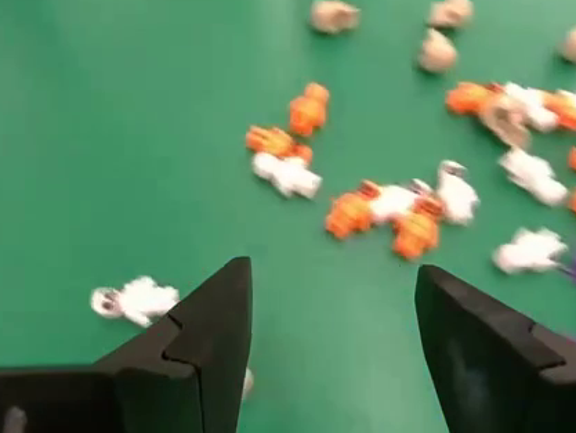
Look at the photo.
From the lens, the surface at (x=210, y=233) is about 9.1 inches away.
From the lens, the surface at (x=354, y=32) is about 12.4 inches away.
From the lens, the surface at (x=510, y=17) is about 13.1 inches away.
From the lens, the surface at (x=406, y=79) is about 11.6 inches away.
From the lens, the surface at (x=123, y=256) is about 8.7 inches away.
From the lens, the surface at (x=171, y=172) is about 9.8 inches away.
